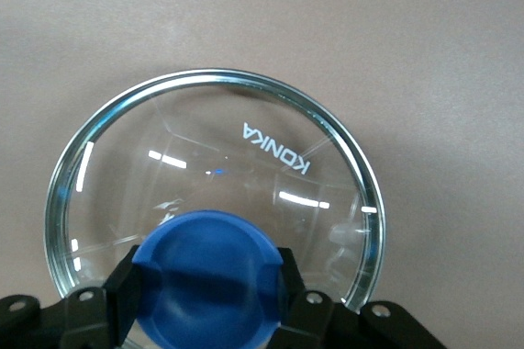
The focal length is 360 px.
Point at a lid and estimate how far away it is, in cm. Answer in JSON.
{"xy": [225, 140], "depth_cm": 20.0}
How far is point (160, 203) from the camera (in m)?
0.208
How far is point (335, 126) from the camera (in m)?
0.186
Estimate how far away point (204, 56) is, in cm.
20.5
